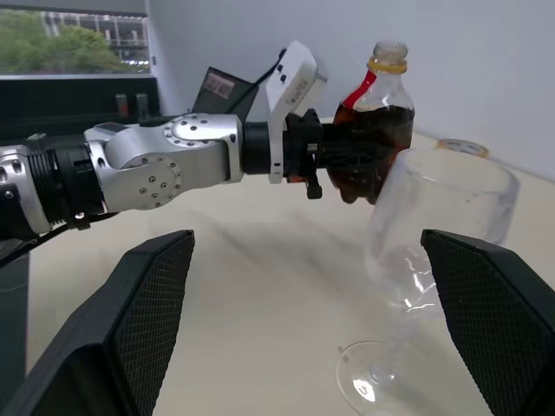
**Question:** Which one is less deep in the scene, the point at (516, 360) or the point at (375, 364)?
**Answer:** The point at (516, 360)

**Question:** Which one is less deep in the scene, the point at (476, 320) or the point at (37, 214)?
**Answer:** The point at (476, 320)

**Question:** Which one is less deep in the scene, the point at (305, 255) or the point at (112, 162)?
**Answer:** The point at (112, 162)

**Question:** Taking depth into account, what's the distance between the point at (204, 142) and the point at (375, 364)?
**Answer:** 8.9 in

